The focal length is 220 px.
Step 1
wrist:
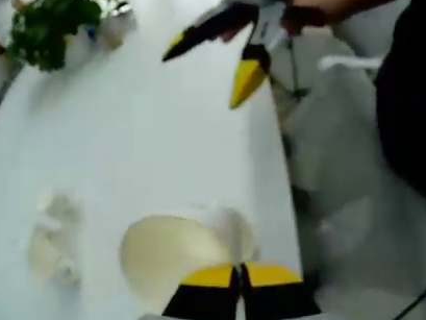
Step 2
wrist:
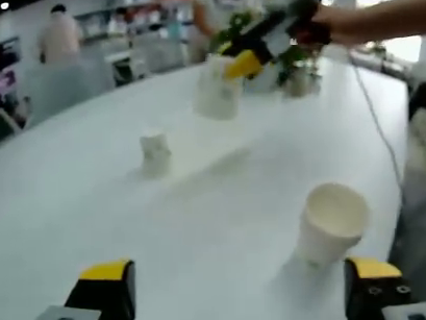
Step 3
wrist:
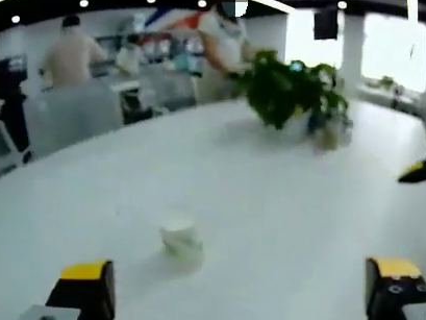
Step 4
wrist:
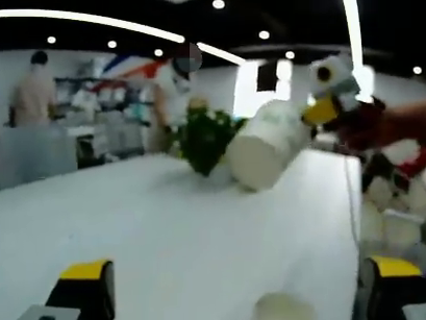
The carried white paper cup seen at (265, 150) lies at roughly 18 centimeters from the camera.
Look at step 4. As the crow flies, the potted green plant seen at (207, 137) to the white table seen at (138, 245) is 43 centimeters.
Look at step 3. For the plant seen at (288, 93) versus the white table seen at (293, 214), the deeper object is the plant.
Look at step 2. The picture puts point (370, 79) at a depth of 111 centimeters.
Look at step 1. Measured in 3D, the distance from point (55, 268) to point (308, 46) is 132 centimeters.
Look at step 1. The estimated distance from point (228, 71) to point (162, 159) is 23 centimeters.
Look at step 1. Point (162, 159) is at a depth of 37 centimeters.
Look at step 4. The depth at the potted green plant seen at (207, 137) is 77 centimeters.
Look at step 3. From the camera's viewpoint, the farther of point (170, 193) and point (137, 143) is point (137, 143).
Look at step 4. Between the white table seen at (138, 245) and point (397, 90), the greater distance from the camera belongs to point (397, 90).
